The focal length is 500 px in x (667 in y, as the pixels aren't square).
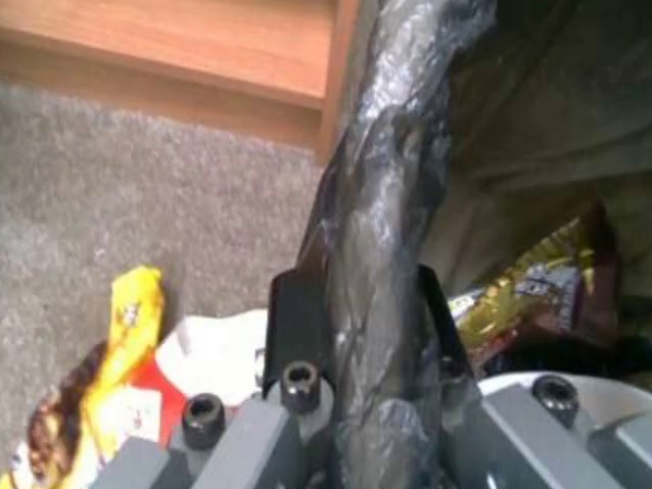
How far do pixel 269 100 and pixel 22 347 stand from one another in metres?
0.243

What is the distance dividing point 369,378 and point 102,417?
1.003 feet

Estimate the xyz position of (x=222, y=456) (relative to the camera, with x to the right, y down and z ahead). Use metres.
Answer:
(-0.017, 0.026, 0.082)

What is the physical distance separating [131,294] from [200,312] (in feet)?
0.175

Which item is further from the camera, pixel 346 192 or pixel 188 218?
pixel 188 218

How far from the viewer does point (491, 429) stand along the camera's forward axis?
89 millimetres

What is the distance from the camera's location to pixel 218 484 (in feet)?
0.257

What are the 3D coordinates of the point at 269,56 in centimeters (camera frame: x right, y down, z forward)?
(-4.8, -11.8, 41.8)

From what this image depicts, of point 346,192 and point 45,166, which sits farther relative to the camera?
point 45,166

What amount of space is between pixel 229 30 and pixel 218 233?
0.427ft

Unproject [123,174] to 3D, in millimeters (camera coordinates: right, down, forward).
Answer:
(-177, -46, 427)

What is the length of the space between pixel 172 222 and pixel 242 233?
60 millimetres

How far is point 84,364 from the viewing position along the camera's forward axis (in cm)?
35.5

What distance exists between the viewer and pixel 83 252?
393 mm

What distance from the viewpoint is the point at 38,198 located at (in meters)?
0.406

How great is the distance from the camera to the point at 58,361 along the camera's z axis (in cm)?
36.0

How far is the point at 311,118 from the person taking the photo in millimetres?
438

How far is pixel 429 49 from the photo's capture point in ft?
0.359

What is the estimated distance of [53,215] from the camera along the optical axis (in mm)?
401

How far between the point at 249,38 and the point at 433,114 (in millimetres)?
343

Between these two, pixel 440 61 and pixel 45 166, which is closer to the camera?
pixel 440 61
